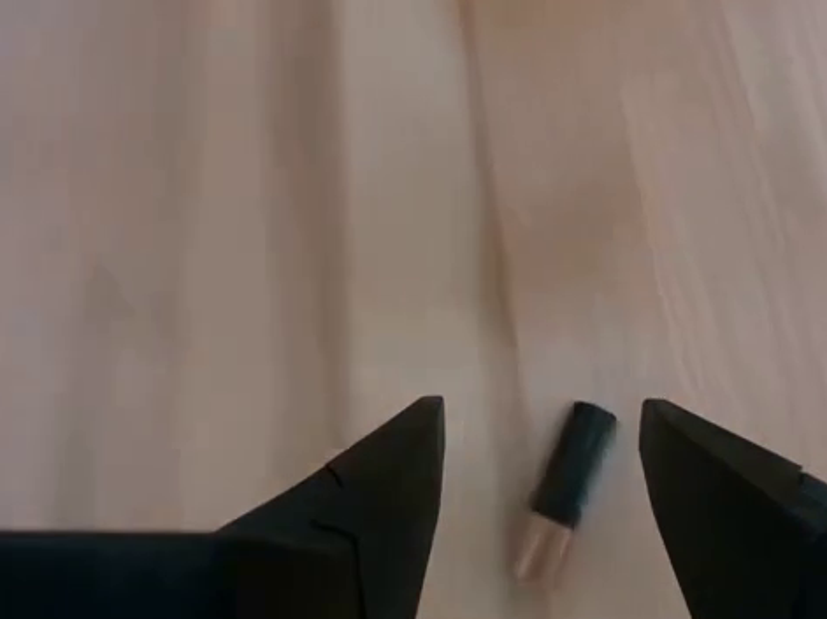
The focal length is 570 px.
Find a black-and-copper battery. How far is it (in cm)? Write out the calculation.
Pixel: (557, 500)
Edges: (527, 580), (596, 406)
Size in pixels = √((596 - 527)² + (580 - 406)²) = 187 px
Actual size ≈ 4.8 cm
Distance = focal length × actual size / size in pixels = 570 × 4.8 / 187 = 14.6 cm
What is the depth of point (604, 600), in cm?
14.9
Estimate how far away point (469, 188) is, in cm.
18.2
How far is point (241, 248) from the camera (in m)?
0.170
